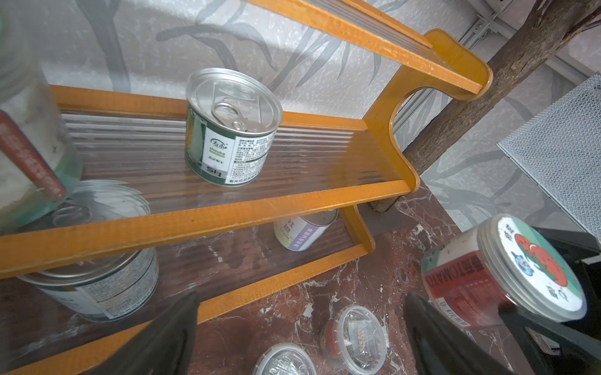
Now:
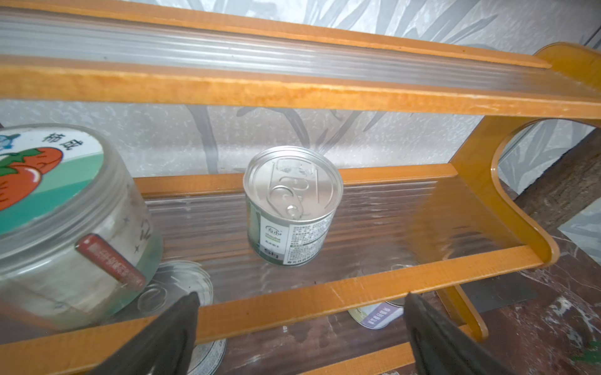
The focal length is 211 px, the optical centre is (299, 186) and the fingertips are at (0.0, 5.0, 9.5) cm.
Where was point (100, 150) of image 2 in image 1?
out of view
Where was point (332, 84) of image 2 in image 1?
out of view
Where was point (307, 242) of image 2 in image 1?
[250, 159]
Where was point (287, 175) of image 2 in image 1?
[231, 96]
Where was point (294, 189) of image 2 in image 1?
[237, 109]
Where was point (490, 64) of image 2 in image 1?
[396, 31]
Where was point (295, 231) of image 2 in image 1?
[241, 145]
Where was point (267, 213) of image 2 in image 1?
[214, 123]
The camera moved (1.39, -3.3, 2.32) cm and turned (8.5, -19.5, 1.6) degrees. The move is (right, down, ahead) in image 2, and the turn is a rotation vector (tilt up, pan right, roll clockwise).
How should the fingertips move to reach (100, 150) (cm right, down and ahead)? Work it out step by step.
Match in image 1: out of view, so can't triangulate
Depth by eye ≈ 11.6 cm
Right of the camera = (x − centre x) × depth / focal length = (100 − 299) × 11.6 / 211 = -10.9 cm
Down from the camera = (y − centre y) × depth / focal length = (150 − 186) × 11.6 / 211 = -2.0 cm
From the fingertips = (right, down, depth) − fingertips = (-10.9, -2.0, 11.6) − (0.0, 5.0, 9.5) = (-10.9, -7.0, 2.1) cm
Is that point where the fingertips would close? no
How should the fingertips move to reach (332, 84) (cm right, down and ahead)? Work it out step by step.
Match in image 1: out of view, so can't triangulate
Depth by eye ≈ 8.5 cm
Right of the camera ≈ 1.3 cm
Down from the camera ≈ -3.9 cm
From the fingertips = (right, down, depth) − fingertips = (1.3, -3.9, 8.5) − (0.0, 5.0, 9.5) = (1.3, -8.9, -1.0) cm
Is that point where the fingertips would close? no
